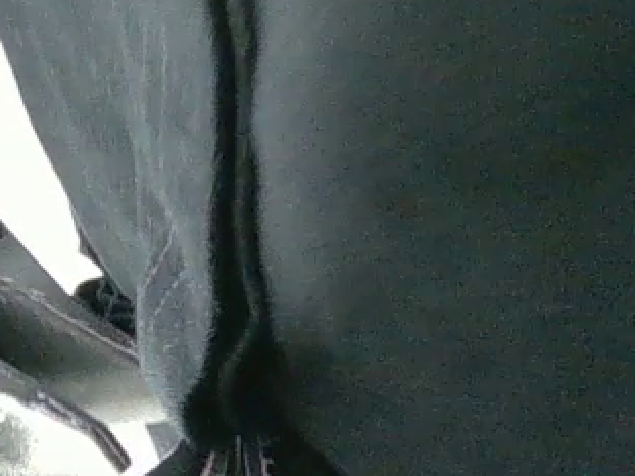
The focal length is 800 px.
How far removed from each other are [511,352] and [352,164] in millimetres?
23

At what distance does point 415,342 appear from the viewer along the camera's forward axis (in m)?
0.080

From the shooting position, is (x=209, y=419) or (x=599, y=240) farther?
(x=209, y=419)

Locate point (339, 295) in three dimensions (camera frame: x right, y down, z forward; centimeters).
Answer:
(0.2, 0.6, 8.1)

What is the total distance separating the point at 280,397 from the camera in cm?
10.3

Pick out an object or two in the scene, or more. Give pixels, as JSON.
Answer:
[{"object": "black t-shirt", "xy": [542, 121]}]

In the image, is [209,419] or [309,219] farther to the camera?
[209,419]

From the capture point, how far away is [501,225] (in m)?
0.067

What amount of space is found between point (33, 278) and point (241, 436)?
11.9cm

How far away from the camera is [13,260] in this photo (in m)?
0.211

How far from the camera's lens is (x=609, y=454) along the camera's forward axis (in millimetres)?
77

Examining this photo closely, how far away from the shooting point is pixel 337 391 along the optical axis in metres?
0.093

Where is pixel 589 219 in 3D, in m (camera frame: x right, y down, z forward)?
(0.021, -0.001, 0.064)

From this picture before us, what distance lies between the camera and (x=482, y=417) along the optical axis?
8.2 centimetres

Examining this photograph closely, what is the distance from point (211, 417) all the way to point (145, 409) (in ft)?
0.303

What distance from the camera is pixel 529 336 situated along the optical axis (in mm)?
73

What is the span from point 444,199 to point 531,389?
2.2cm
